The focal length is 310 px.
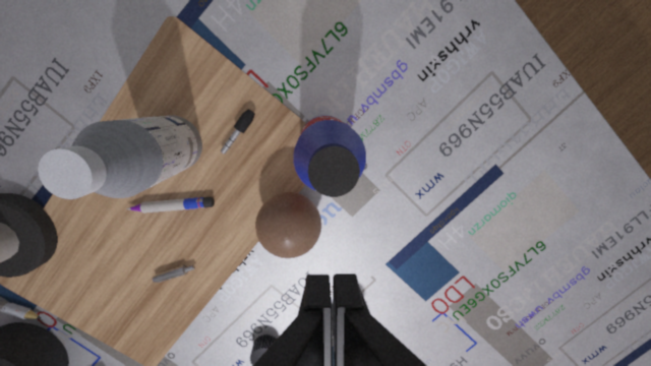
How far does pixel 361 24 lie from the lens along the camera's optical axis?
302 millimetres

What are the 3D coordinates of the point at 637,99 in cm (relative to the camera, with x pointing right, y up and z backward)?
(110.9, 29.9, -110.4)

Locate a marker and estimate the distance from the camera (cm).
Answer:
(174, 204), 32.8 cm

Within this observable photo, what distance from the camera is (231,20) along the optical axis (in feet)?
0.98

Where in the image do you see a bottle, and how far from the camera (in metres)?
[330, 160], 0.176 metres

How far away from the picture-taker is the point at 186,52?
30.2 cm

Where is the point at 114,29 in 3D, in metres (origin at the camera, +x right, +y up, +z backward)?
(-0.201, 0.146, -0.296)

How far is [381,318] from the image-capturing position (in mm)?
387

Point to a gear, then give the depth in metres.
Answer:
(260, 347), 0.366 metres

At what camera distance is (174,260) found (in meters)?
0.36

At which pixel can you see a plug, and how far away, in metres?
[239,128], 0.309 metres

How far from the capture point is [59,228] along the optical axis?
1.120ft

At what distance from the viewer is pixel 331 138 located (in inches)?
7.78

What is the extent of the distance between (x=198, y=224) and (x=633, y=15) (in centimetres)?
148.3

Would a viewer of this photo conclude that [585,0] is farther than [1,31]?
Yes

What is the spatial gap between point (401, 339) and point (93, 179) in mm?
374

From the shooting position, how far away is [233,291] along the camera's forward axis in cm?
37.0

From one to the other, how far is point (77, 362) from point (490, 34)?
23.91 inches

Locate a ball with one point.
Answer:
(288,225)

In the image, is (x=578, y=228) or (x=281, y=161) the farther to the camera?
(x=578, y=228)

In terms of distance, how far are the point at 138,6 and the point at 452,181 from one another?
0.36 metres

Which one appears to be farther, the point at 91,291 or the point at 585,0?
the point at 585,0
